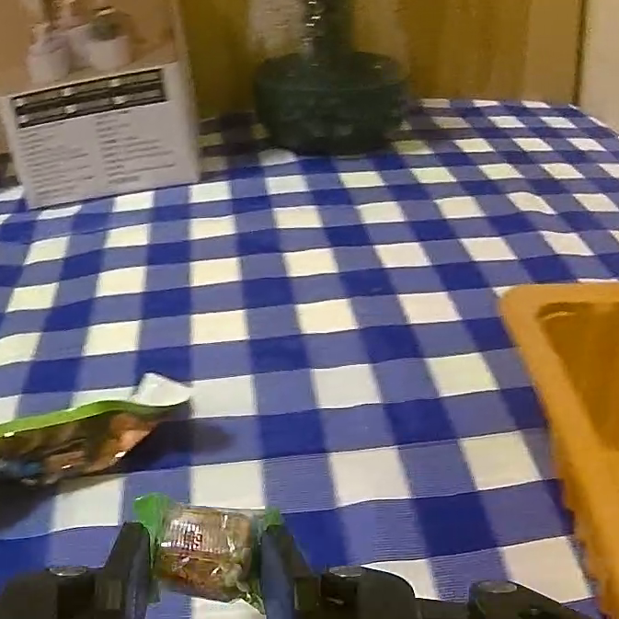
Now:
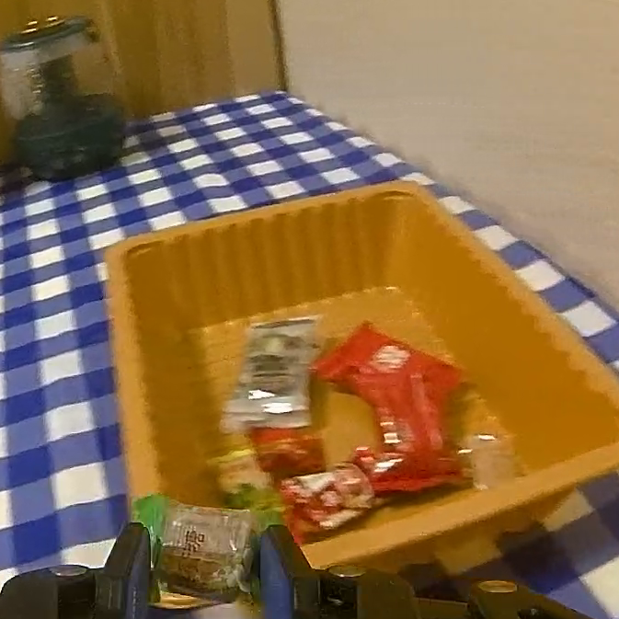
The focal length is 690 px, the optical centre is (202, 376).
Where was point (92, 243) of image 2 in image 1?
[381, 256]
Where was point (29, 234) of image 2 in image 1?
[277, 220]
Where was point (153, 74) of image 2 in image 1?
[434, 47]
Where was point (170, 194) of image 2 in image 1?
[479, 209]
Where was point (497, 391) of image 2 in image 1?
out of view
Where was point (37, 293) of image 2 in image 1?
[304, 321]
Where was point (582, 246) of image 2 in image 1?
out of view
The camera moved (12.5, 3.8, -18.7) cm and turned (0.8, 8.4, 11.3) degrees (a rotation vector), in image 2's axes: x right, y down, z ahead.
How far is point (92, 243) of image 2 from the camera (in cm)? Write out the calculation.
Same point in image 1: (381, 256)
Lens distortion: too large to triangulate
Depth by eye ≈ 58.1 cm
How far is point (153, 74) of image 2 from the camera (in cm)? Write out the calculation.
Same point in image 1: (434, 47)
Lens distortion: too large to triangulate
Depth by eye ≈ 76.9 cm
